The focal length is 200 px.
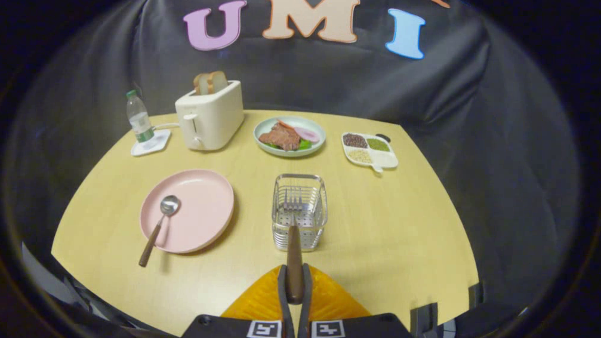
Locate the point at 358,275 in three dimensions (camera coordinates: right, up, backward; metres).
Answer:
(0.099, -0.199, -0.268)

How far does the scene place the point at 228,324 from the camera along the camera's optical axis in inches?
2.04

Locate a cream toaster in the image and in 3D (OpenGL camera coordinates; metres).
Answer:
[209,114], at (-0.217, 0.157, -0.425)

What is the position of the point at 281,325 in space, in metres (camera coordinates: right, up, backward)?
(-0.008, -0.073, -0.055)

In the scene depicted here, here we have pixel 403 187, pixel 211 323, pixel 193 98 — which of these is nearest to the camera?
pixel 211 323

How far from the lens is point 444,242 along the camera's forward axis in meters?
0.322

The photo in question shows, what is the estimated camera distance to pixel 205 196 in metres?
0.375

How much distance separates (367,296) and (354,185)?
28.1 cm

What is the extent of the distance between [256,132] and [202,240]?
1.243 feet

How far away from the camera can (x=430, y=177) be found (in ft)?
1.631

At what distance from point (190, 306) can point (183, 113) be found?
0.474 meters

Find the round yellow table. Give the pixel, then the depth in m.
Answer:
(389,237), 0.333 m

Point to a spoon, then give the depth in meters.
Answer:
[159, 228], 0.276 meters

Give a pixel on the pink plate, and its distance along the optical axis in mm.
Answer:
(195, 211), 344 mm

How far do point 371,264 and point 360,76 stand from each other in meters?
0.740

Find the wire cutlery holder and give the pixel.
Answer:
(299, 211)

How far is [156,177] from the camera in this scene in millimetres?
415

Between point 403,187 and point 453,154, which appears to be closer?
point 403,187

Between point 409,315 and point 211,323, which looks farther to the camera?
point 409,315

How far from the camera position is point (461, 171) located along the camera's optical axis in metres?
0.650

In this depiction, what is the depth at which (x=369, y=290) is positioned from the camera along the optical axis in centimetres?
24.4

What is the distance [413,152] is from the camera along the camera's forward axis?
23.51 inches

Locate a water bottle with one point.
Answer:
(139, 117)
